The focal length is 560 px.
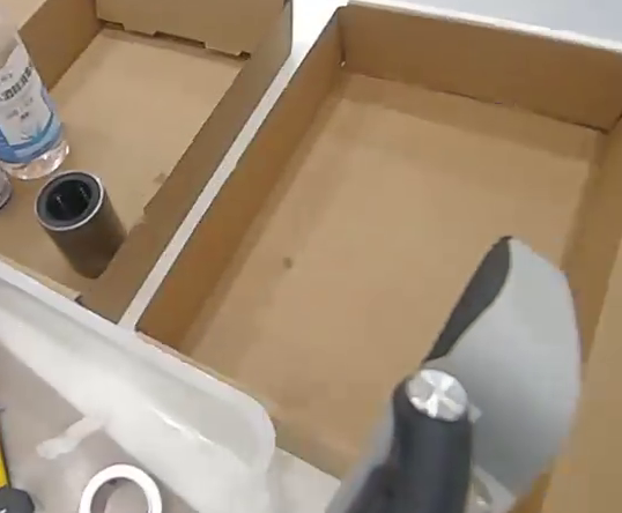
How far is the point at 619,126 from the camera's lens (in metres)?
0.443

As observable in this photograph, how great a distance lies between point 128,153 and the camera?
0.457m

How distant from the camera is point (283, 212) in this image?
43.0cm

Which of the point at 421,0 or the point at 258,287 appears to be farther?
the point at 421,0

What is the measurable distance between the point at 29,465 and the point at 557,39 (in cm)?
45.4

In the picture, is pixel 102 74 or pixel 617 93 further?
pixel 102 74

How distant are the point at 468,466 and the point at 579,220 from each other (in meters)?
0.382

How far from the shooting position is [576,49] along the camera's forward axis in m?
0.427

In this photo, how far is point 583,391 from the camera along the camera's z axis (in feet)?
0.995

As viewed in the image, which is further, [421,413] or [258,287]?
[258,287]

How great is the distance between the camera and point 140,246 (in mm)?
364

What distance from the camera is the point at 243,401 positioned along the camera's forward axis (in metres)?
0.264

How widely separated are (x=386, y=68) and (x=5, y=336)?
1.224 ft

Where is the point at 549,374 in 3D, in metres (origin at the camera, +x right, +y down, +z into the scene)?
(0.034, 0.017, 0.094)

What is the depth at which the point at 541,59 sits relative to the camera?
1.447ft

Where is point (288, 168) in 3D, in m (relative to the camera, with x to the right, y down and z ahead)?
(-0.017, -0.070, 0.451)

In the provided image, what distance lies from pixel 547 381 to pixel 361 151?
37.9cm
